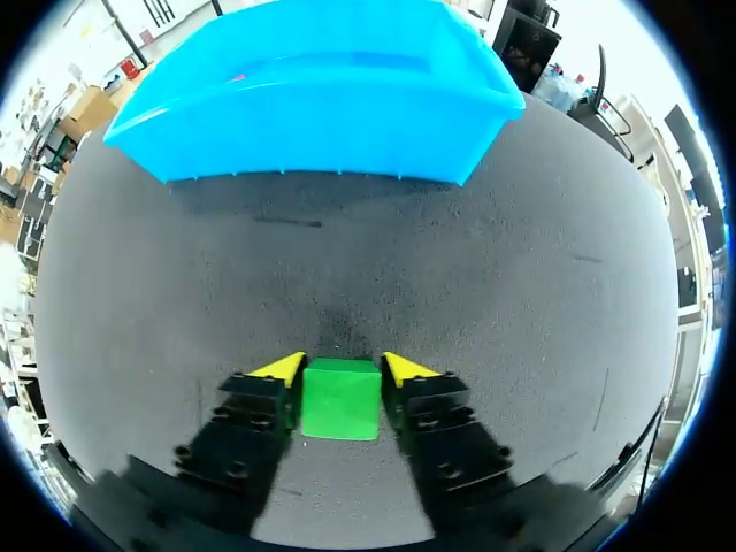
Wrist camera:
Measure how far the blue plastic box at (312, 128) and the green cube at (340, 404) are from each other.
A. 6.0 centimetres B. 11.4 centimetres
B. 11.4 centimetres
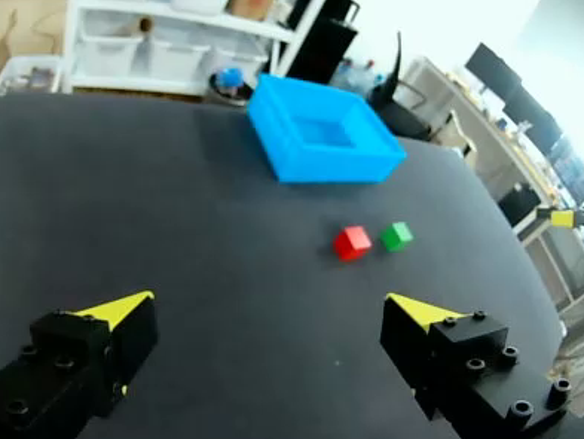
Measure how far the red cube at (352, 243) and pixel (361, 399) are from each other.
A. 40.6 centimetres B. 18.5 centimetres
B. 18.5 centimetres
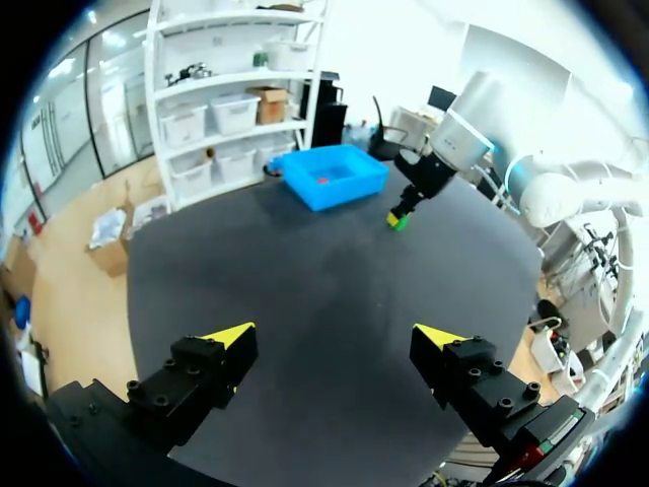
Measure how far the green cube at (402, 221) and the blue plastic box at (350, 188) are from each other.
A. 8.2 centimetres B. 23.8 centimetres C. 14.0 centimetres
C. 14.0 centimetres
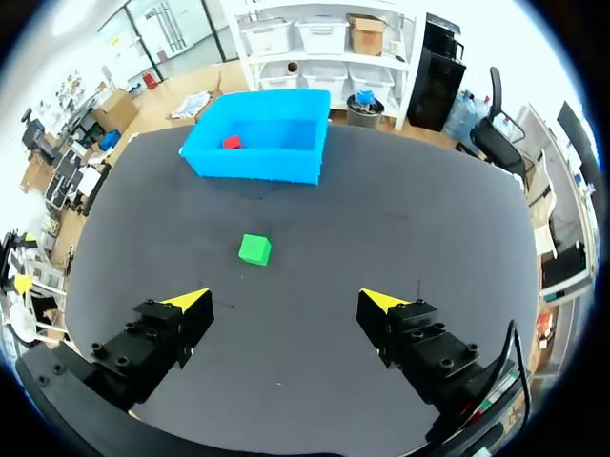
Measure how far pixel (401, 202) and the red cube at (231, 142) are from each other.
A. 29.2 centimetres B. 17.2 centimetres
A. 29.2 centimetres
